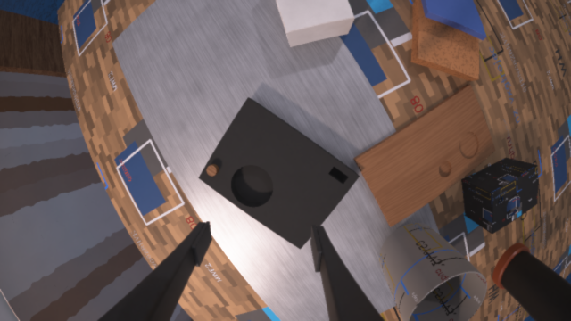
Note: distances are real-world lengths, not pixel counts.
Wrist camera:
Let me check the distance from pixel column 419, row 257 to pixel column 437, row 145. 133mm
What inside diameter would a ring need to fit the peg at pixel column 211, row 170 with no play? 12mm
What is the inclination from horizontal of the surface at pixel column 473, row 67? 0°
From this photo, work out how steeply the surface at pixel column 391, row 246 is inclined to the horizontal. 88°
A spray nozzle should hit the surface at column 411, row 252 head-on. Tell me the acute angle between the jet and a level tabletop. 1°
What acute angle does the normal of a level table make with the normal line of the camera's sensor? 10°
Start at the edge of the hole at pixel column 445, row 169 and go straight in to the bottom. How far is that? 6mm
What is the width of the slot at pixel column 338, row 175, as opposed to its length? 10mm
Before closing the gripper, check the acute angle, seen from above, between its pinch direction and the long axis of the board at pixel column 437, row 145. 33°
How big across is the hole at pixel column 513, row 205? 28mm
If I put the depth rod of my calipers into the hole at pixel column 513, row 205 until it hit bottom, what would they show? 5mm
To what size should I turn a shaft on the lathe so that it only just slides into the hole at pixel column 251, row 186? 50mm
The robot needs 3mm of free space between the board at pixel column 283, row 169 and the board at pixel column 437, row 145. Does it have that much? yep
